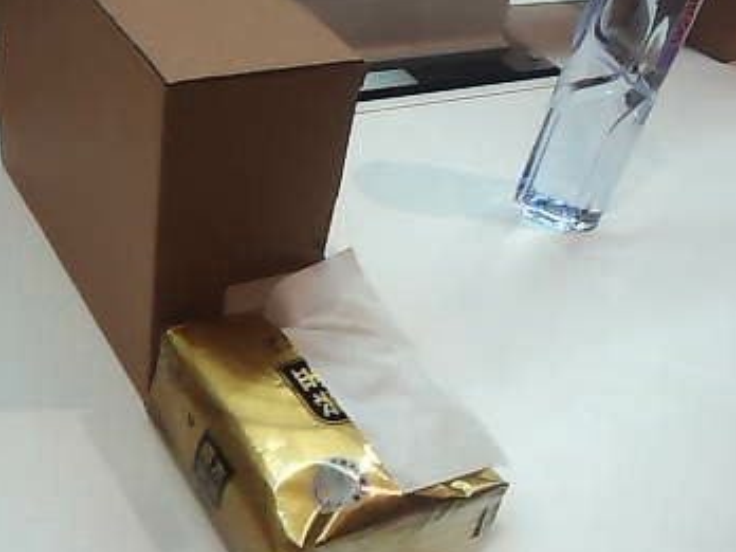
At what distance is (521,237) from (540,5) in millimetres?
468

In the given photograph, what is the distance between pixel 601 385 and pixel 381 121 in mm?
300

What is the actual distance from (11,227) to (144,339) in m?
0.163

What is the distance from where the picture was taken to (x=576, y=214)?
677mm

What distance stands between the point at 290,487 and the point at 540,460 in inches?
6.74

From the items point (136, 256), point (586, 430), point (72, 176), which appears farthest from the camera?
point (586, 430)

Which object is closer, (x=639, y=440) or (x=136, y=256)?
(x=136, y=256)

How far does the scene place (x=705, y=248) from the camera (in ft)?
2.304

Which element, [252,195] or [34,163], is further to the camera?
[34,163]

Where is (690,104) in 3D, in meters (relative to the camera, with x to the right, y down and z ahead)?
(0.289, -0.153, 0.911)

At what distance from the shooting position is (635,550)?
1.493 ft

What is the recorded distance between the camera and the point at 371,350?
43.3 centimetres

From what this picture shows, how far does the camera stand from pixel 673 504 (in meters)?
0.485

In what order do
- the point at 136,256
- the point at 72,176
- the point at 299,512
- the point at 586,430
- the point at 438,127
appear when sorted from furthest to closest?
the point at 438,127 → the point at 586,430 → the point at 72,176 → the point at 136,256 → the point at 299,512

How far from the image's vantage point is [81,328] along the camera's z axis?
0.490 metres

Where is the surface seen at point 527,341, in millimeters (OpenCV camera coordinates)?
(92, 38, 568)

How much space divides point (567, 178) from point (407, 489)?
344mm

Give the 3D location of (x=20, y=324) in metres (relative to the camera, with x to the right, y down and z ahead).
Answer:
(-0.180, 0.025, 0.482)

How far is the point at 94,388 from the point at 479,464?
190 mm

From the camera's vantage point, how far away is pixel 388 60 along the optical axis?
0.856 meters

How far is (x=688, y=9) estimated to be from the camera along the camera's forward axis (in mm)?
596

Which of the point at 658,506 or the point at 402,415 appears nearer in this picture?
the point at 402,415

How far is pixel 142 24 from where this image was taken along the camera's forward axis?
1.274 feet
